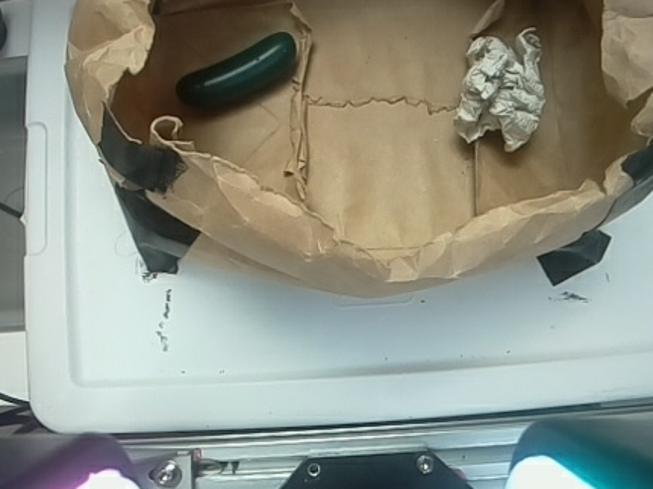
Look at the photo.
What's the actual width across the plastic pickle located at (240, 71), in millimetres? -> approximately 26 mm
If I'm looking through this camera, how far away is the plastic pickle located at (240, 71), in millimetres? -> approximately 285 mm
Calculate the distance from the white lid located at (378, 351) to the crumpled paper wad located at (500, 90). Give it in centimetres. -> approximately 15.8 cm
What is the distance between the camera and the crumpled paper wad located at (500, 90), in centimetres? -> approximately 26.2 cm
